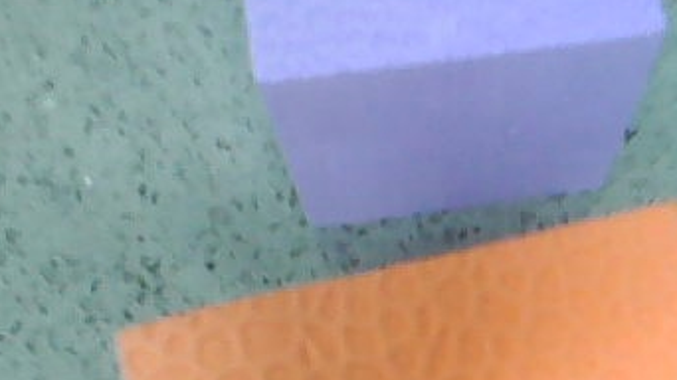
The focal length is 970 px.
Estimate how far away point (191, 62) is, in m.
0.200
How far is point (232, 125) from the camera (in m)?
0.196
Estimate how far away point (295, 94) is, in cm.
13.8
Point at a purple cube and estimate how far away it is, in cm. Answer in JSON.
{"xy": [458, 32], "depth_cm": 13.7}
